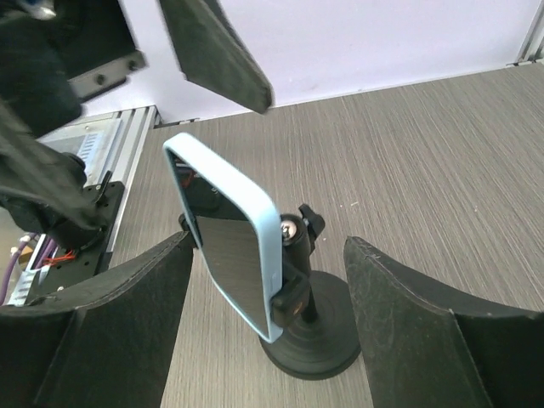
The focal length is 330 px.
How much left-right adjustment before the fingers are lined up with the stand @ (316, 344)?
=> right by 4.5 cm
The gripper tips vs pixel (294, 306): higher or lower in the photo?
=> higher
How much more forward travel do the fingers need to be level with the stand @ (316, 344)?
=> ~2.1 cm
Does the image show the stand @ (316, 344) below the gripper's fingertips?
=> yes
